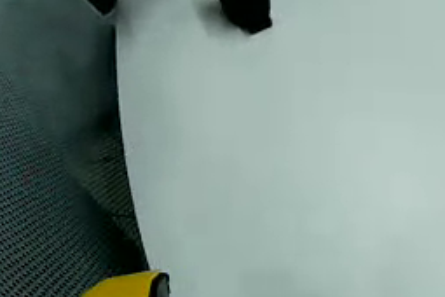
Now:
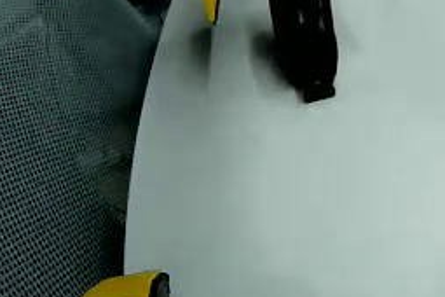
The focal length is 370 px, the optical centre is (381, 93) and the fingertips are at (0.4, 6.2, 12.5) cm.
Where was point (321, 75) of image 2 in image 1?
[258, 13]
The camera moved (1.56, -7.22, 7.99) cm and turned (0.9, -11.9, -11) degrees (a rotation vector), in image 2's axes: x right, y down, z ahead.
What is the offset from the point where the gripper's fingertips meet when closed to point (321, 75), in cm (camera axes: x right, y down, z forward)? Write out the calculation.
Same point in image 1: (258, 13)
Lens distortion: too large to triangulate
Depth by eye ≈ 27.5 cm
Right of the camera = (x - centre x) * depth / focal length = (321 - 381) * 27.5 / 370 = -4.5 cm
Down from the camera = (y - centre y) * depth / focal length = (75 - 93) * 27.5 / 370 = -1.3 cm
Offset = (right, down, depth) - fingertips = (-4.5, -1.3, 27.5) - (0.4, 6.2, 12.5) = (-4.9, -7.5, 15.0) cm
If I closed now, would that point be between the fingertips? no
